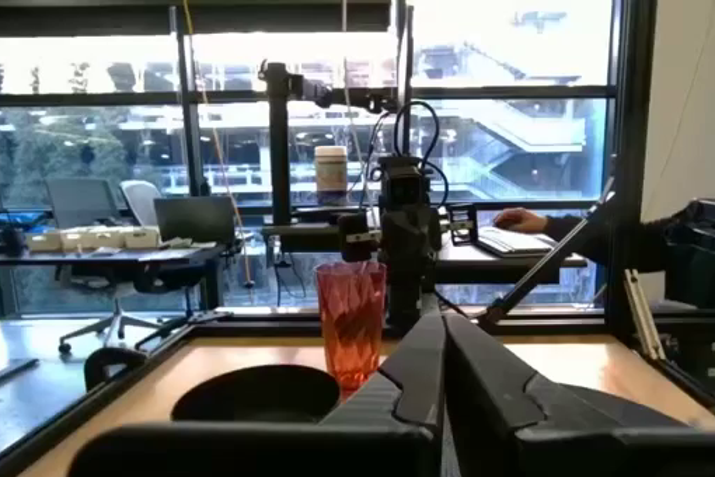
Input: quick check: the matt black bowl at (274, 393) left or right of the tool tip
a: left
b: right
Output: a: left
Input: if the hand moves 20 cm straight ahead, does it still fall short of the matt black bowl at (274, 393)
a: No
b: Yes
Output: b: Yes
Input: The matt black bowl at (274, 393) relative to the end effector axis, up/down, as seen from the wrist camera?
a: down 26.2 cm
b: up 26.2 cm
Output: a: down 26.2 cm
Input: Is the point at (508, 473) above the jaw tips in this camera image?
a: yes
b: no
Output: b: no
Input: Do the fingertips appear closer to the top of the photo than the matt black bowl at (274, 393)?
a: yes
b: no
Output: a: yes
